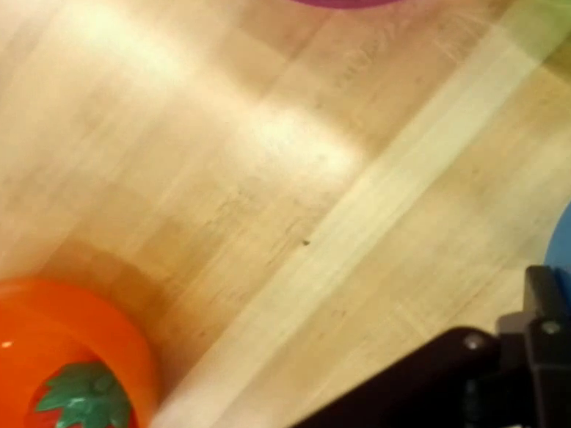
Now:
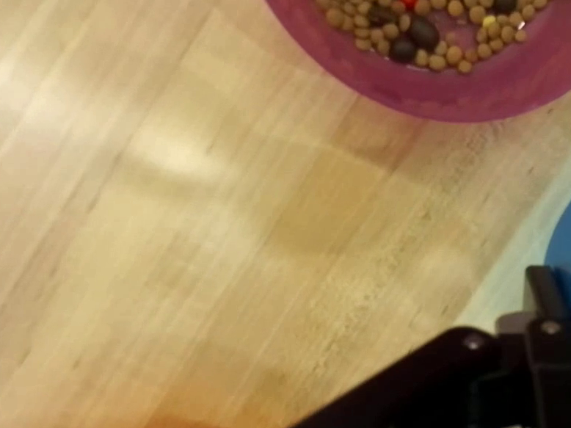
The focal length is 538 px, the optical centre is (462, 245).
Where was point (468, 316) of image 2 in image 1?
[346, 205]
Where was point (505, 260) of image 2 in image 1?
[387, 159]
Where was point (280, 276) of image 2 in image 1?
[184, 136]
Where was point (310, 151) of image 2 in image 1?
[218, 29]
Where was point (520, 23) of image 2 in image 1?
out of view
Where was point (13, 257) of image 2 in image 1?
out of view
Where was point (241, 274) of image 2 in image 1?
[150, 128]
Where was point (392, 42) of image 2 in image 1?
out of view
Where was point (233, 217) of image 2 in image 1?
[148, 77]
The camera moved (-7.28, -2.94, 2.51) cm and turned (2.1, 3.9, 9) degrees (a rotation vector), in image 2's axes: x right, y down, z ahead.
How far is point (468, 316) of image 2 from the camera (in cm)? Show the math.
Match in image 1: (346, 205)
Lens distortion: small
Without the rotation = (346, 205) rotated by (-2.1, -3.9, -9) degrees = (304, 246)
Shift in x = 304 - 468 = -164 px
Pixels from centre = 304 - 462 = -158 px
Depth = (focal length * move right - pixels from centre * move ahead) / shift = (538 * (-7.28) - (-158) * 2.51) / (-164) = (-3916.64 - (-396.58)) / (-164) = -3520.06 / (-164) = 21.5 cm
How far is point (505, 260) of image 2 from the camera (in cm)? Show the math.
Match in image 1: (387, 159)
Lens distortion: small
Without the rotation = (387, 159) rotated by (-2.1, -3.9, -9) degrees = (339, 194)
Shift in x = 339 - 505 = -166 px
Pixels from centre = 339 - 462 = -123 px
Depth = (focal length * move right - pixels from centre * move ahead) / shift = (538 * (-7.28) - (-123) * 2.51) / (-166) = (-3916.64 - (-308.73)) / (-166) = -3607.91 / (-166) = 21.7 cm
